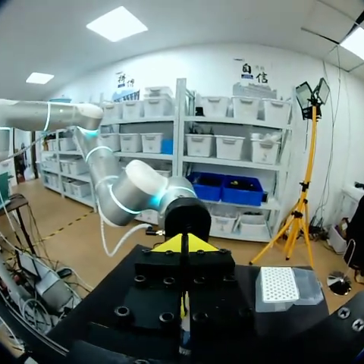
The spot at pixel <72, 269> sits 1100 millimetres from the camera.
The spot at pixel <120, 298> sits 326 millimetres from the camera.
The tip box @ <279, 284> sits 295 millimetres from the camera.
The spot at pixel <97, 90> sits 2382 millimetres from the camera.
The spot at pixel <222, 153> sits 1534 millimetres from the camera.
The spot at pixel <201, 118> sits 1478 millimetres from the camera.
